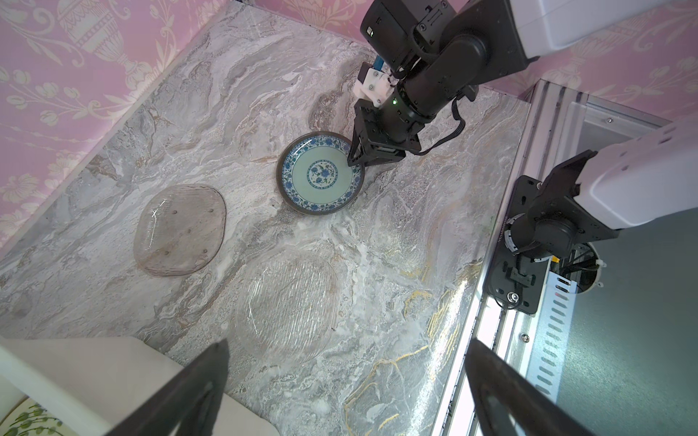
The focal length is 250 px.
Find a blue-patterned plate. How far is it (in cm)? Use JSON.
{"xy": [318, 184], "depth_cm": 42.5}
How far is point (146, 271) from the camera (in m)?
0.390
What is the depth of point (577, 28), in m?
0.157
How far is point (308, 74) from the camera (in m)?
0.512
